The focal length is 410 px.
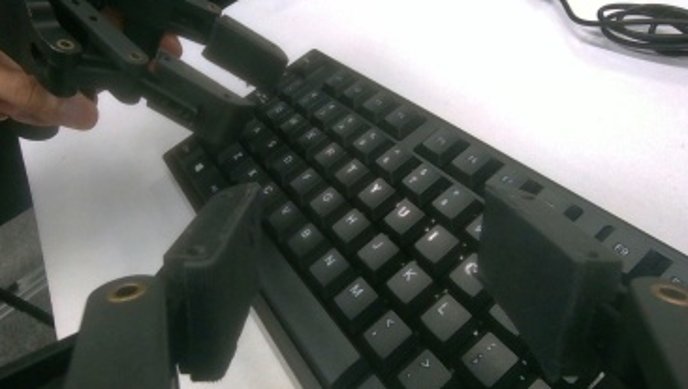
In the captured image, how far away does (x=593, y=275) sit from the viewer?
6.9cm

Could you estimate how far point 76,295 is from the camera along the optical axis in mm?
225

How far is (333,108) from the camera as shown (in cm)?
23.4

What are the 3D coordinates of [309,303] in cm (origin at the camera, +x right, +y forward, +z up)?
(-1.4, 16.6, -4.4)

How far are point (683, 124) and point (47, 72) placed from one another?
27.1 cm

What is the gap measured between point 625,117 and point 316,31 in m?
0.234

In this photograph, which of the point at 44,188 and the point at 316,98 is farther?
the point at 44,188

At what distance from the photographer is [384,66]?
28.4 centimetres

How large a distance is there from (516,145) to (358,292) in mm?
116

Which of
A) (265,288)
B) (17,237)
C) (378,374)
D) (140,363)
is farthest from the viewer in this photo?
(17,237)

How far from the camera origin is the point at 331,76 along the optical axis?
25.4 centimetres

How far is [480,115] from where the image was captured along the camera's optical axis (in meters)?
0.232

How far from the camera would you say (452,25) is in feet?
0.965

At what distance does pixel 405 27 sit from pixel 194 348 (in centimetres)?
29.2

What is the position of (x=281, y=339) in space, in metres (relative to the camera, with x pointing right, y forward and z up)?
(-0.025, 0.164, -0.058)

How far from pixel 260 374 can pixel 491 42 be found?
0.242m

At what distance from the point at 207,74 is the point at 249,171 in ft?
0.518

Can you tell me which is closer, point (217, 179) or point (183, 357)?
point (183, 357)

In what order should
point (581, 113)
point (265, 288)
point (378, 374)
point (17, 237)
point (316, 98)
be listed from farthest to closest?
point (17, 237)
point (316, 98)
point (581, 113)
point (265, 288)
point (378, 374)

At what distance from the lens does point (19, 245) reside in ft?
4.168

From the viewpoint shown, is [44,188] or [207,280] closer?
[207,280]

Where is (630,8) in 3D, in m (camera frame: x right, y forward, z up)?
(0.167, 0.238, 0.109)

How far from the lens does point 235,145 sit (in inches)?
9.39
